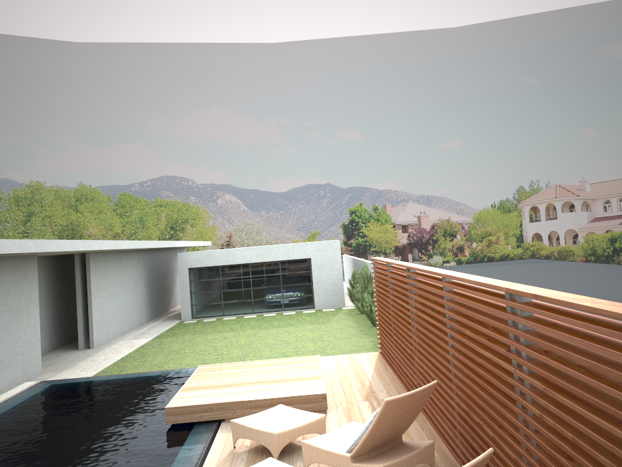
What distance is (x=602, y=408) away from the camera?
106 inches

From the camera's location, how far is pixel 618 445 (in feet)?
8.65

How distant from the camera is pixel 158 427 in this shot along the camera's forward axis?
750 cm

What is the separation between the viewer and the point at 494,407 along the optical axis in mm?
4290

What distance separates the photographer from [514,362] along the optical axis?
3.88m

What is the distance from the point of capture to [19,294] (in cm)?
1398

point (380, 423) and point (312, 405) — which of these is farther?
point (312, 405)

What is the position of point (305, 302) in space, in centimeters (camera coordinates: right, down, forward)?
(-21, 289, 2493)

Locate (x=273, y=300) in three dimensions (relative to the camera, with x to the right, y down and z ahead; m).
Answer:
(-1.57, 2.81, 24.90)

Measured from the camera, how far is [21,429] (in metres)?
7.93

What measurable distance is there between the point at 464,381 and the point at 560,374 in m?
1.90

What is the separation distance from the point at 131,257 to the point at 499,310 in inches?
824

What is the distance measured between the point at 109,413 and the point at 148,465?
7.97 ft

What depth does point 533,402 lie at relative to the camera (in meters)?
3.65

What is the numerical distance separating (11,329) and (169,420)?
789cm

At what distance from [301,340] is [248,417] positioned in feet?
34.3

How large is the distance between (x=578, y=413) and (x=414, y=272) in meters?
4.20

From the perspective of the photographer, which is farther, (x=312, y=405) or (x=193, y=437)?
(x=312, y=405)

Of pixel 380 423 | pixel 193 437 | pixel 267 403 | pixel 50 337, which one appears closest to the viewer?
pixel 380 423

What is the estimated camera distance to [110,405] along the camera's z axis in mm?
8792

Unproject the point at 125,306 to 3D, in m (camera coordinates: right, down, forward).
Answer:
(-6.87, 2.72, 22.18)

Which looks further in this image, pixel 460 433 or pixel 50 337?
pixel 50 337

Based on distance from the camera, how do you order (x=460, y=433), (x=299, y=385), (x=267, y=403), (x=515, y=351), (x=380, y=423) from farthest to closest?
(x=299, y=385), (x=267, y=403), (x=460, y=433), (x=380, y=423), (x=515, y=351)
